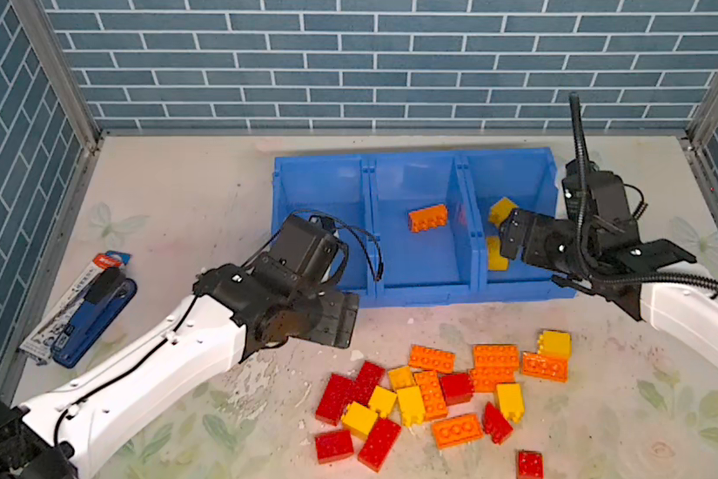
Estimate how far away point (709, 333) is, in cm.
55.8
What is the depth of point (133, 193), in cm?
115.7
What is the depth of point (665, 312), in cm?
60.9
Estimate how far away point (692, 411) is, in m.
0.903
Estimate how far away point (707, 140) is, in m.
1.273
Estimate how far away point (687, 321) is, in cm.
57.9
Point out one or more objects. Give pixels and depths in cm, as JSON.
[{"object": "red lego brick small lone", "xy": [528, 466], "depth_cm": 83.6}]
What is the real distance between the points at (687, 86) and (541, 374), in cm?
63.5
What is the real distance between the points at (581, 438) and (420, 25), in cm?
68.8
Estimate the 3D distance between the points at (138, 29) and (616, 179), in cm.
82.1
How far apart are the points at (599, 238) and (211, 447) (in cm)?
58.0
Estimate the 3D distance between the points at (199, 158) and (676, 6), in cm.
88.6
